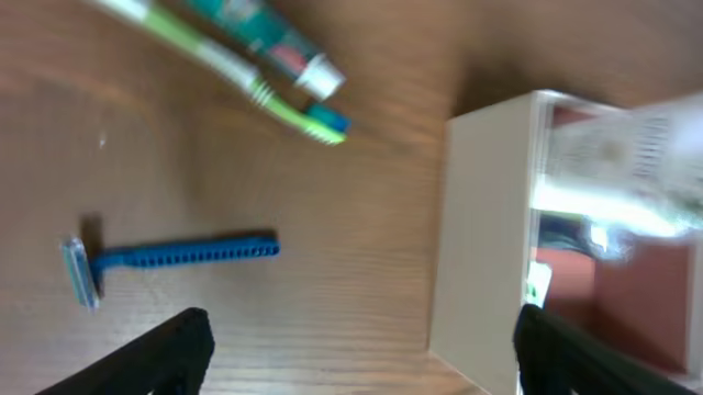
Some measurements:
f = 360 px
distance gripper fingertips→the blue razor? Close to 16.7 cm.
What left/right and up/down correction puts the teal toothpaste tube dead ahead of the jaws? 6.5 cm to the left and 7.4 cm up should do it.
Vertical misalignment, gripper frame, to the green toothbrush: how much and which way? Moving 6.0 cm up aligns it.
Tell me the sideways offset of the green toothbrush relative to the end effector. My estimate is 10.0 cm to the left.
